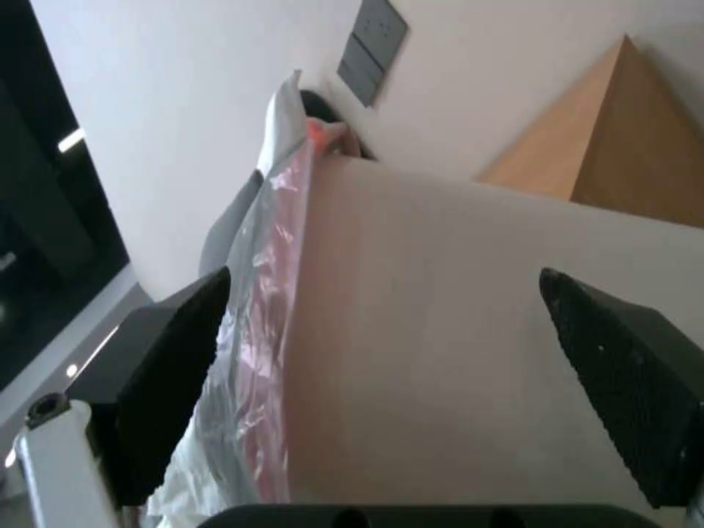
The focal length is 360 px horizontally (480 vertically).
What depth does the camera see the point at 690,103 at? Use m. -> ~0.462 meters
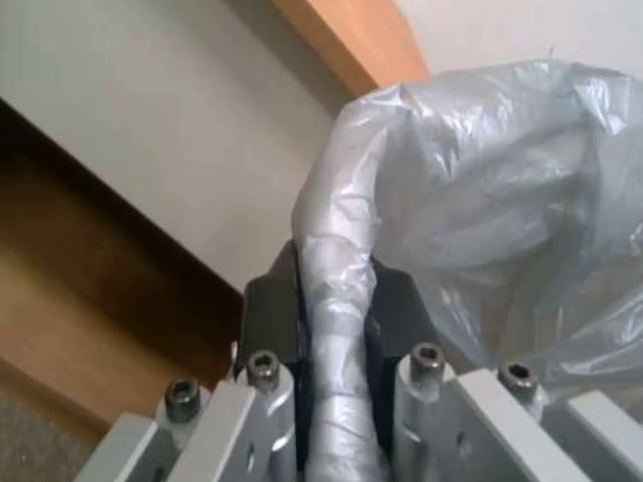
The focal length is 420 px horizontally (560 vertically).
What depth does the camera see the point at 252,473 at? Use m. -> ~0.081 meters
